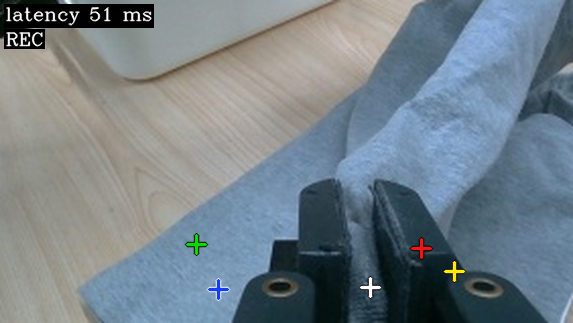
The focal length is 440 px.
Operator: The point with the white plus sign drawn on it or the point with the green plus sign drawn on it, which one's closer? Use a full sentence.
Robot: The point with the white plus sign drawn on it, by the look of it.
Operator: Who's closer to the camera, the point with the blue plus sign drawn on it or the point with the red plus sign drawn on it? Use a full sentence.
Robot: The point with the red plus sign drawn on it is the nearer one.
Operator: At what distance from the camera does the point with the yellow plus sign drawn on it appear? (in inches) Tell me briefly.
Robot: About 3 inches from the camera.
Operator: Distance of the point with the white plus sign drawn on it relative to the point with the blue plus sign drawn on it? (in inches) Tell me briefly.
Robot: I'd say 7 inches.
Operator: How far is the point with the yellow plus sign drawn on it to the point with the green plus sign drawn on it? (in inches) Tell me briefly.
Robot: Approximately 8 inches.
